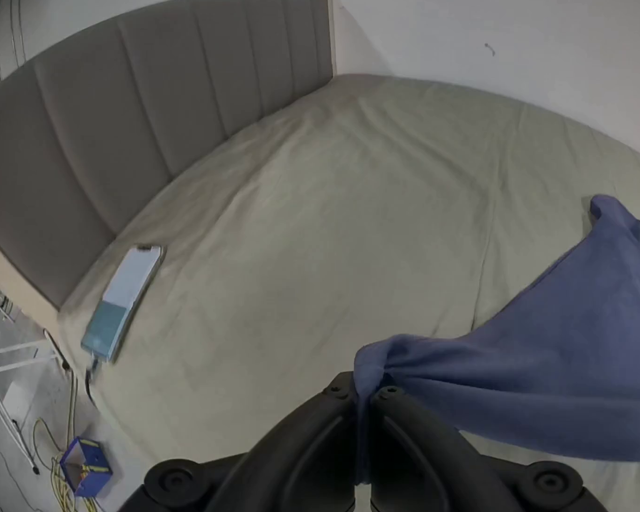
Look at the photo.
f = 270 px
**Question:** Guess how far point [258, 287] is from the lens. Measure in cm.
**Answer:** 26.9

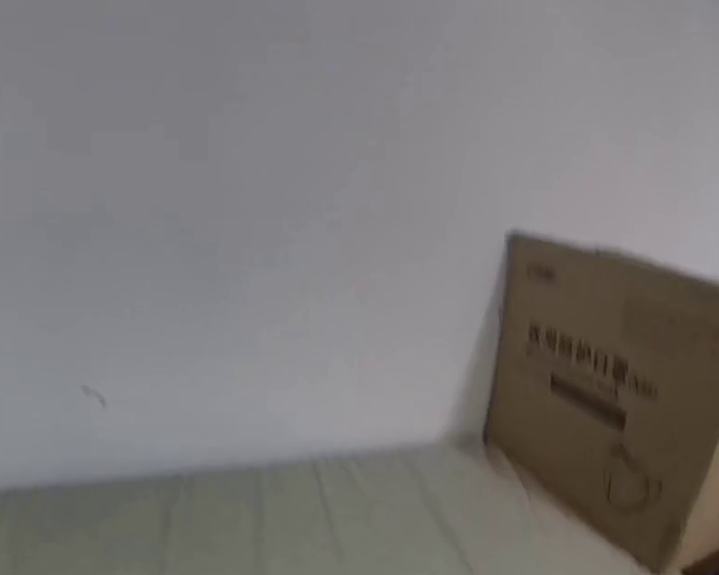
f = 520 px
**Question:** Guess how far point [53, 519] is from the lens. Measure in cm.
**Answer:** 72.5

